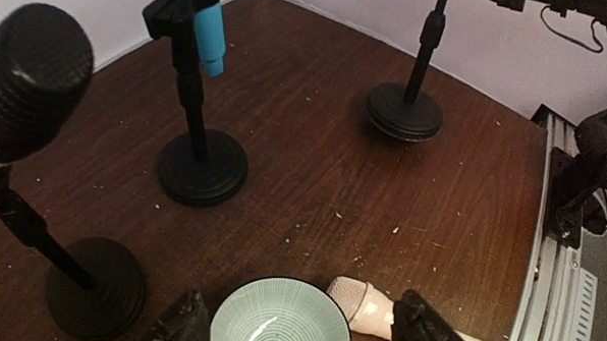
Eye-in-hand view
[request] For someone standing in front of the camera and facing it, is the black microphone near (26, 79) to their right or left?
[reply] Right
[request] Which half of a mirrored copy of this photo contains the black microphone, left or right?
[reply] Right
